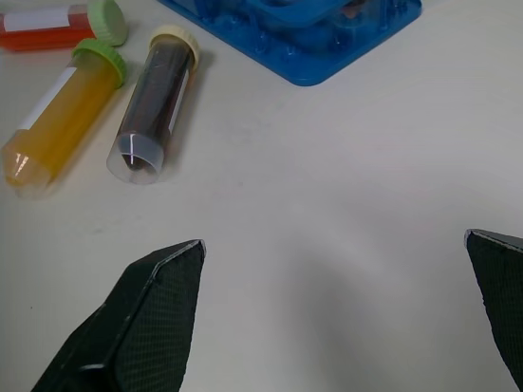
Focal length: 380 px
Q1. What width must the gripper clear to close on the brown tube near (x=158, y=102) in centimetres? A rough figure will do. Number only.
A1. 3

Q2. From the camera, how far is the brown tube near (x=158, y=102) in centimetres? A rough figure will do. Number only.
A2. 23

